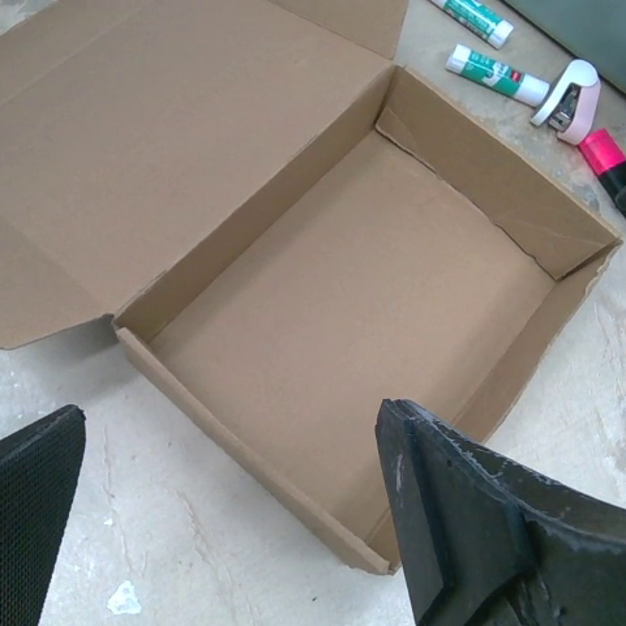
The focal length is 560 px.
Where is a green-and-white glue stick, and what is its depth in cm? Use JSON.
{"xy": [485, 71], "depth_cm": 44.6}
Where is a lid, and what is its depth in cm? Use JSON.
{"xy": [112, 124], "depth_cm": 35.6}
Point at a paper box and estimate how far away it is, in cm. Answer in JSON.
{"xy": [193, 175], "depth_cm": 33.5}
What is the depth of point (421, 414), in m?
0.140
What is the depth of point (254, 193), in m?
0.329
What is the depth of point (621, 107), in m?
0.476
